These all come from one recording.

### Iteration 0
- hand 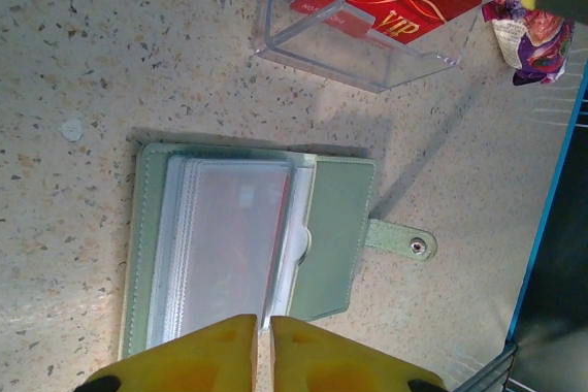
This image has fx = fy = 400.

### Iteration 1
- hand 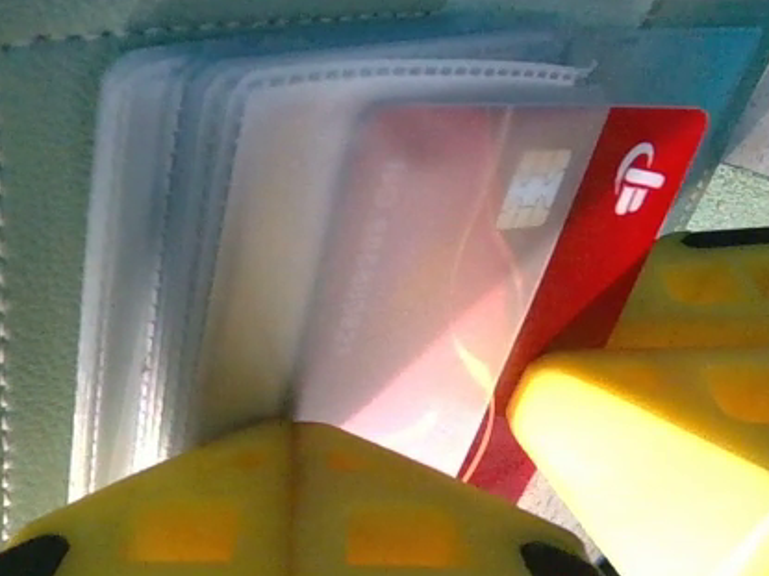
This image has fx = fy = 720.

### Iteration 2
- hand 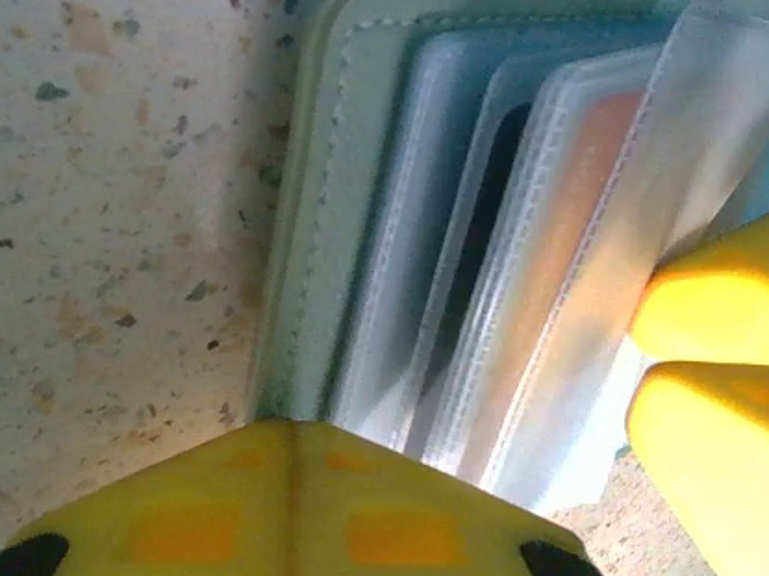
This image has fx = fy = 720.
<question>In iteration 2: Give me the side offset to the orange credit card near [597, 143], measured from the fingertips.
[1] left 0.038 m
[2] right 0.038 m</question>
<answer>2</answer>
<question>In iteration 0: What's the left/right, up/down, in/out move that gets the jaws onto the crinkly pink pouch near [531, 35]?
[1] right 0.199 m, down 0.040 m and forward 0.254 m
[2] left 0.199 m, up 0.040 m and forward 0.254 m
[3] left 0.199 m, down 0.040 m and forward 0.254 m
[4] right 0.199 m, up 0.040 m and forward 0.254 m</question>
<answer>4</answer>
